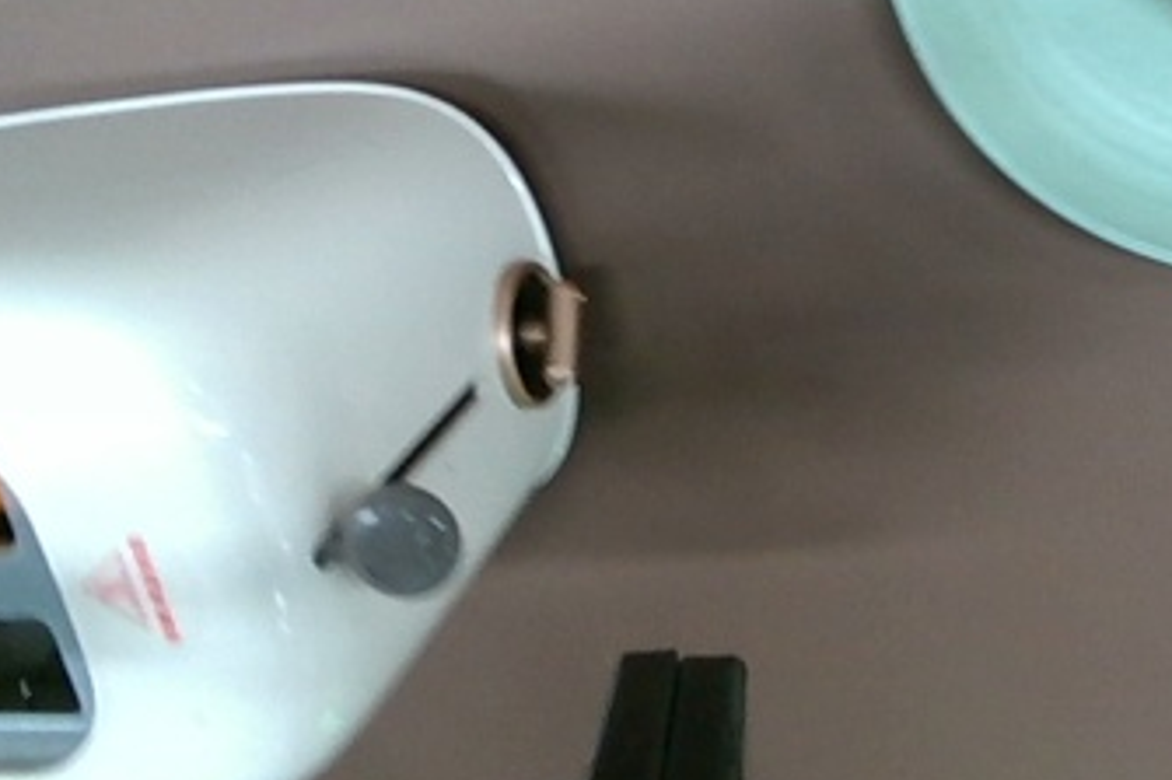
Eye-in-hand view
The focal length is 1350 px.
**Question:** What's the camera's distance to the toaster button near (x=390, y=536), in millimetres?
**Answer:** From where the picture was taken, the toaster button near (x=390, y=536) is about 259 millimetres away.

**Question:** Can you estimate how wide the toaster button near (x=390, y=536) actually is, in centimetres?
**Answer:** The real width of the toaster button near (x=390, y=536) is roughly 2.3 centimetres.

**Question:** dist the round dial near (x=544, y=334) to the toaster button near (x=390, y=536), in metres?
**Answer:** The distance separating the round dial near (x=544, y=334) and the toaster button near (x=390, y=536) is roughly 0.108 metres.

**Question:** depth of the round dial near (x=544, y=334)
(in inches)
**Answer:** In this image, the depth of the round dial near (x=544, y=334) is roughly 14.2 inches.

